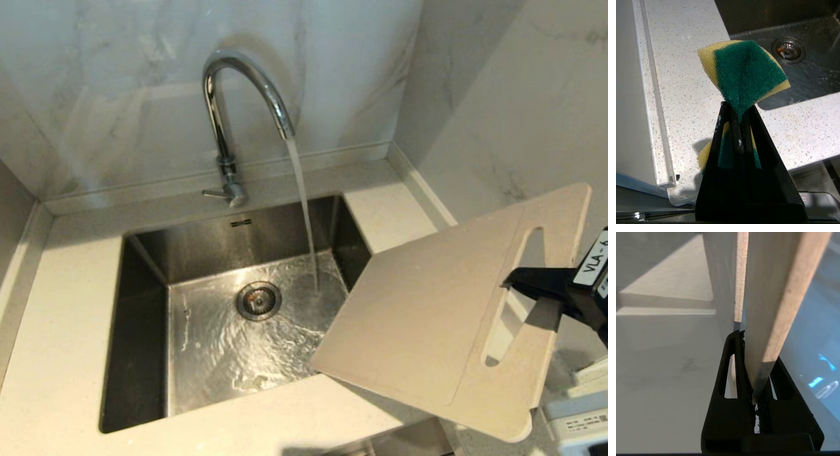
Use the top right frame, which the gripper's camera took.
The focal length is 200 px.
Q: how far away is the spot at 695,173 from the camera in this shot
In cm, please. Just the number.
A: 29
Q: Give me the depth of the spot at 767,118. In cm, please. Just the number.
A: 33
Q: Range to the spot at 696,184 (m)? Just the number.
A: 0.28
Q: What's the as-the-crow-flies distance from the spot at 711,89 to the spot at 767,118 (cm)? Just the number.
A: 11
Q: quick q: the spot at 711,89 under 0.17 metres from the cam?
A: No
